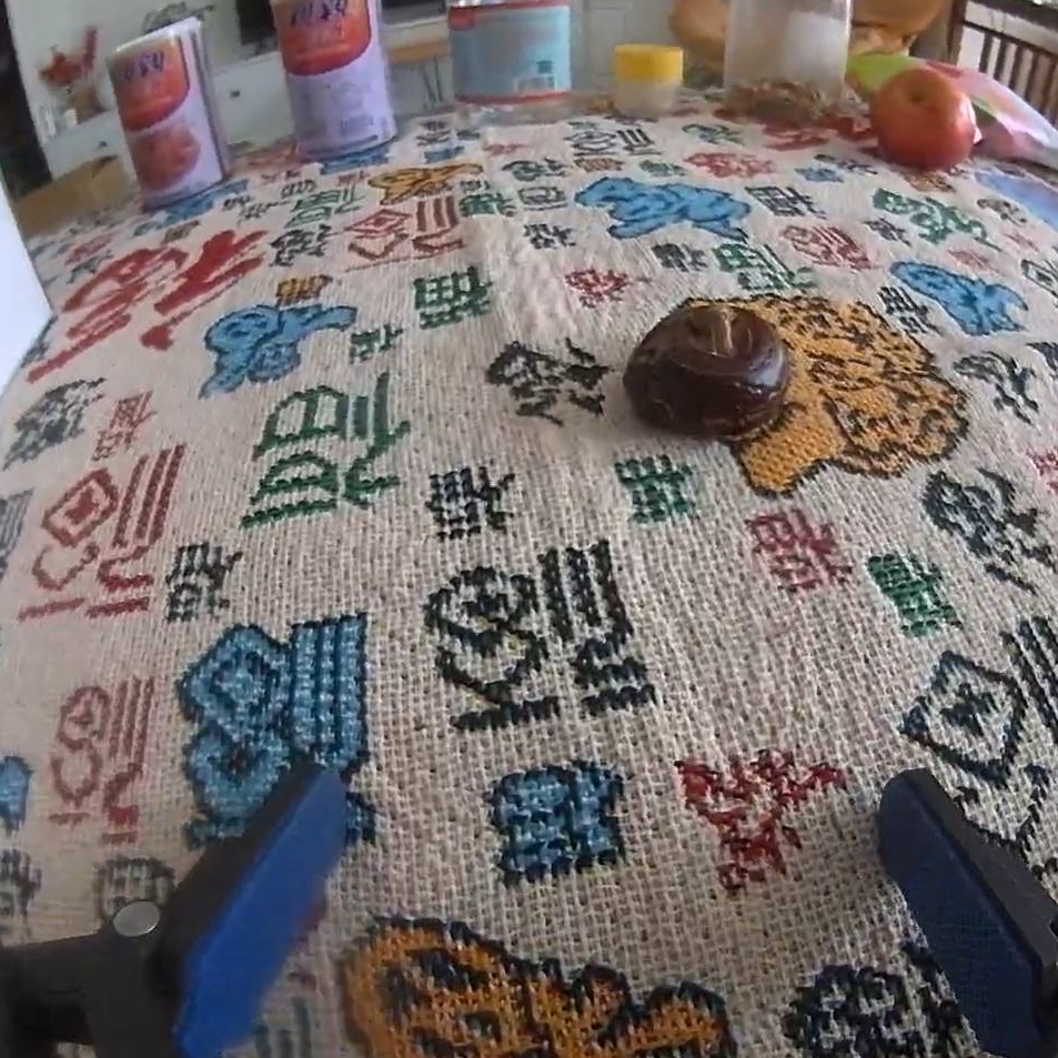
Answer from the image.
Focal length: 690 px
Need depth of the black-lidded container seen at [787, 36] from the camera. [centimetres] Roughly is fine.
33 centimetres

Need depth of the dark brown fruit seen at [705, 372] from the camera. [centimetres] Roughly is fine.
15 centimetres

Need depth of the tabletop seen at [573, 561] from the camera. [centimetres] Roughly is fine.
14 centimetres

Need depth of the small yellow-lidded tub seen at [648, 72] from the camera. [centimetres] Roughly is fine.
34 centimetres

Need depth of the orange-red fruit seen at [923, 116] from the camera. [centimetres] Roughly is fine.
29 centimetres

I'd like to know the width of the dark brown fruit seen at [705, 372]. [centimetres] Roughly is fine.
4 centimetres

